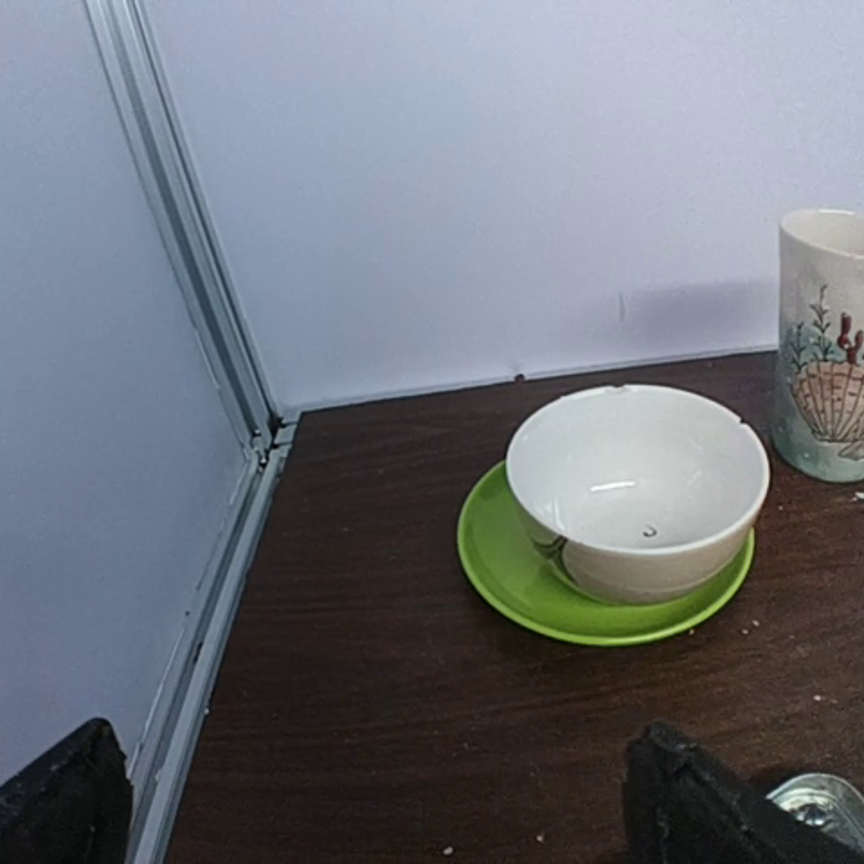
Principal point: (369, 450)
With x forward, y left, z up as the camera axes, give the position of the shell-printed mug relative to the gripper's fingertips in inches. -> (4.7, -8.9, 5.4)
